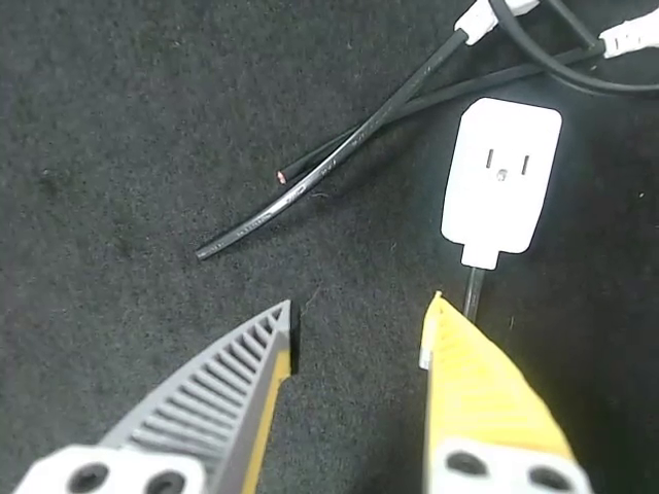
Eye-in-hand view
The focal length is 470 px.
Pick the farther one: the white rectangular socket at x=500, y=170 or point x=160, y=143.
Point x=160, y=143 lies farther out.
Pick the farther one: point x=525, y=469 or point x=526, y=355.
Point x=526, y=355 lies farther out.
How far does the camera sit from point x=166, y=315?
7.4 inches, roughly.
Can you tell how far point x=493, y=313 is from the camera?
Maybe 7.1 inches.
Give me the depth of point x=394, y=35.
Around 6.9 inches.
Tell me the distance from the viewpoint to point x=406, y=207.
Roughly 7.1 inches from the viewpoint.
